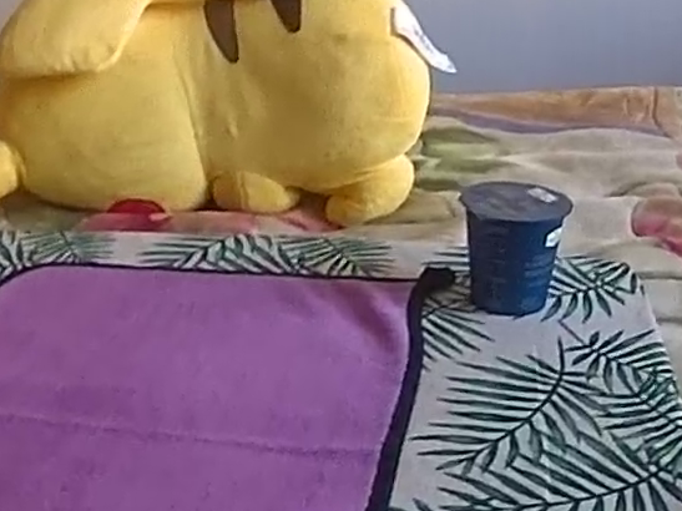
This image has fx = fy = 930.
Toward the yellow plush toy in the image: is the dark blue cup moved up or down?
up

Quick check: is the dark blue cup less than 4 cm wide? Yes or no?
No.

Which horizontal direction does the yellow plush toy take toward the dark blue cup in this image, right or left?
right

